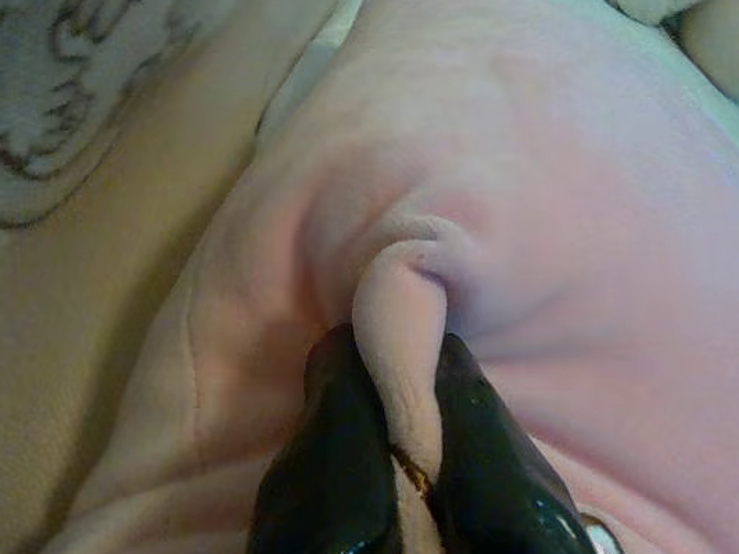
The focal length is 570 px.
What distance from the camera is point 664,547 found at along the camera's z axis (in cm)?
9.7

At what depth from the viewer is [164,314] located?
0.117m

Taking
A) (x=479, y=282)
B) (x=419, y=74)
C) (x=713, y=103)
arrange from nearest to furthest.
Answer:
1. (x=479, y=282)
2. (x=419, y=74)
3. (x=713, y=103)

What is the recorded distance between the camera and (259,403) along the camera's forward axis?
0.325 feet

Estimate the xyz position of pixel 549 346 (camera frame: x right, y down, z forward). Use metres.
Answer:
(0.033, 0.013, 0.104)

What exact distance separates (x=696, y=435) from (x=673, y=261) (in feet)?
0.117

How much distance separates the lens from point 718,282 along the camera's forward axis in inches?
5.03

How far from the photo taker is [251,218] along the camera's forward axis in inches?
4.54

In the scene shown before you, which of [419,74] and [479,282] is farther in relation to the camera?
[419,74]

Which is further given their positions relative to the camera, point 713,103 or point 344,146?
point 713,103

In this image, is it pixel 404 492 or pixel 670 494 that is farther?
pixel 670 494

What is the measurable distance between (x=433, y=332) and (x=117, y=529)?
0.057m

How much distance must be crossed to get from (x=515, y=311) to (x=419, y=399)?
38 millimetres

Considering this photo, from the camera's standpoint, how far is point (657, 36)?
93.0cm

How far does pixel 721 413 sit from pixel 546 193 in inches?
2.23

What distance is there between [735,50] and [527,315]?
1074 mm

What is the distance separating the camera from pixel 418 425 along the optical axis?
0.066 m

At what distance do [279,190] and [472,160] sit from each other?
38 millimetres

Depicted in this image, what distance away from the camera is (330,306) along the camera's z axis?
98 millimetres

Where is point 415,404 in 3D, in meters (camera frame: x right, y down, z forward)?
(0.005, 0.015, 0.068)

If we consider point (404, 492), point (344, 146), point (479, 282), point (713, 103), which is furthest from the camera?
point (713, 103)

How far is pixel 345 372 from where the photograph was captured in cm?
7.1

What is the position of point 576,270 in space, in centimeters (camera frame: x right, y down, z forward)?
(3.9, -0.1, 10.8)
